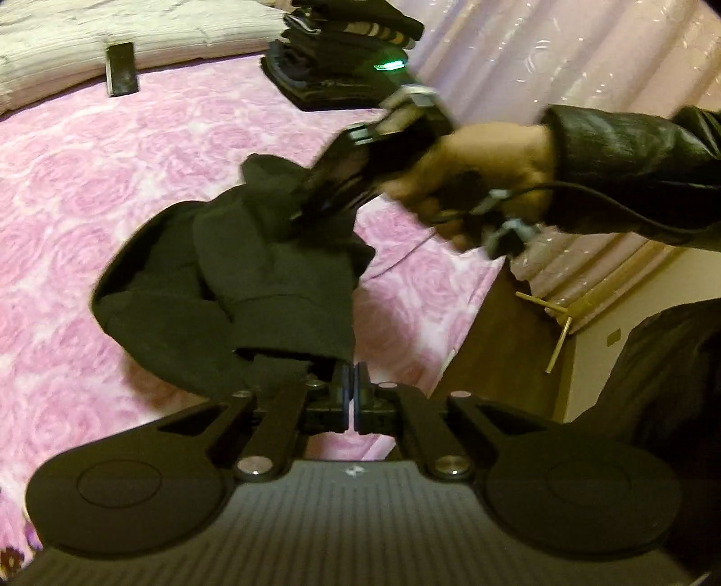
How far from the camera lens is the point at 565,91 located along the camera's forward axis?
3.598 feet

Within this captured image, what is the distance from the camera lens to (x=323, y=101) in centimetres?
75.7

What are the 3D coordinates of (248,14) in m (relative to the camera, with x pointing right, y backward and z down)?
(-0.358, -0.782, -0.924)

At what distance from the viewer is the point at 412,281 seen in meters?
0.54

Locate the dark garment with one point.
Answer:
(252, 289)

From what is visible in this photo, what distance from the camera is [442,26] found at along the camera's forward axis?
117.0 cm

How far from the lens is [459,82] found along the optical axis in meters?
1.34

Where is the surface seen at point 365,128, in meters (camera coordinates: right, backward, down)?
(0.006, -0.225, -0.120)

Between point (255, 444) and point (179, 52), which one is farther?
point (179, 52)

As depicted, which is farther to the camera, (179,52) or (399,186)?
(179,52)

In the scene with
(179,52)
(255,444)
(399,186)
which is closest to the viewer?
(255,444)

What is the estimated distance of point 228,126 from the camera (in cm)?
59.0

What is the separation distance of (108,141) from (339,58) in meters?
0.56

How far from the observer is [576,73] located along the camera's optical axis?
1015mm

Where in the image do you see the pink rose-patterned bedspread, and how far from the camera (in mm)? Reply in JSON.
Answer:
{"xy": [89, 189], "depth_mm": 371}

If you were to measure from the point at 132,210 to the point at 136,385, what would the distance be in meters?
0.26

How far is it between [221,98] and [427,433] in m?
0.81

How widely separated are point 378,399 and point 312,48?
0.84m

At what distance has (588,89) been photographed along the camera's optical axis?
1.03 m
